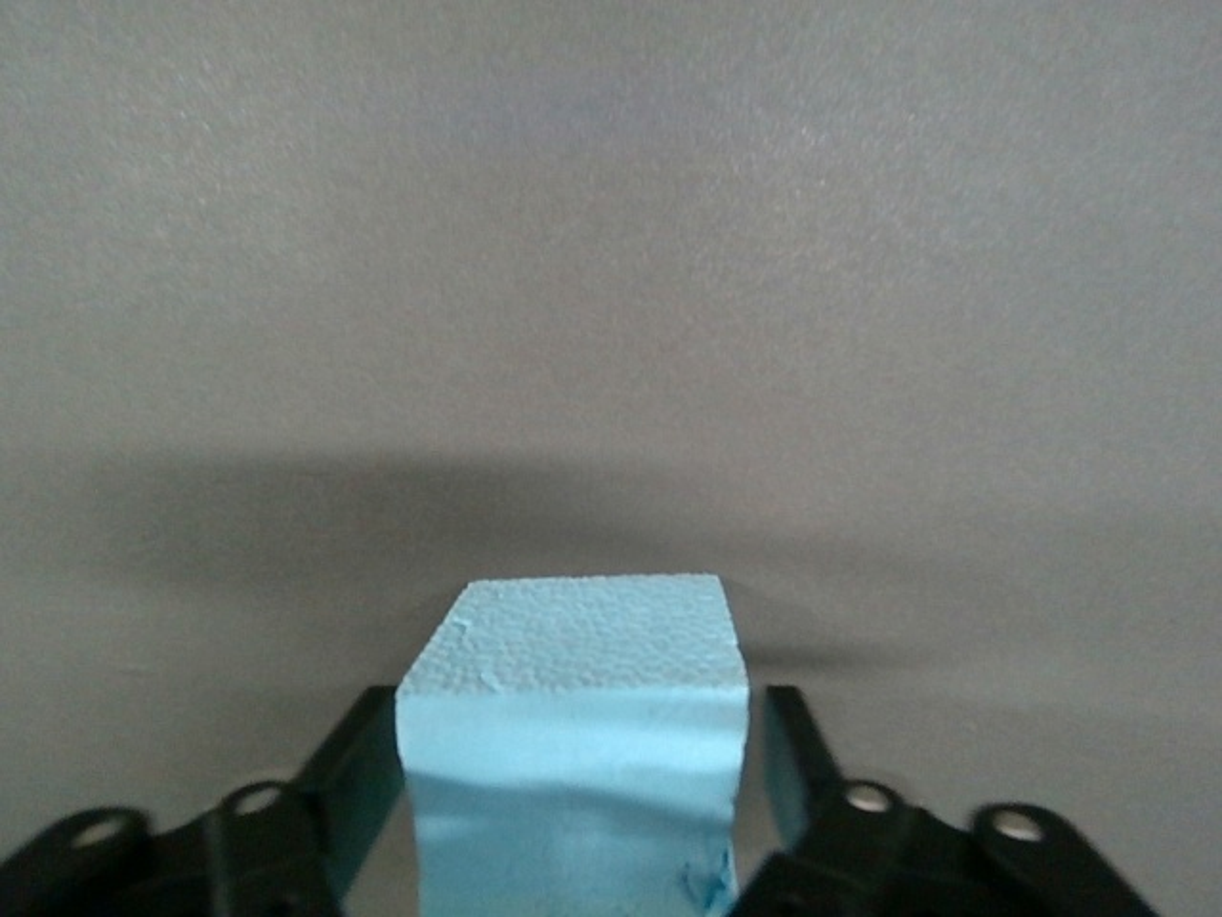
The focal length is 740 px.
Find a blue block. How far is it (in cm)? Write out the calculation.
Position in the image: (569, 711)
Opposite edges: (400, 746), (743, 746)
Apparent size = 743 - 400 = 343 px
Real size ≈ 5.7 cm
Depth = focal length × real size / apparent size = 740 × 5.7 / 343 = 12.3 cm
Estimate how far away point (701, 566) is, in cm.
17.5
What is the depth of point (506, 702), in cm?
12.0
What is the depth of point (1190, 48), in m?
0.16
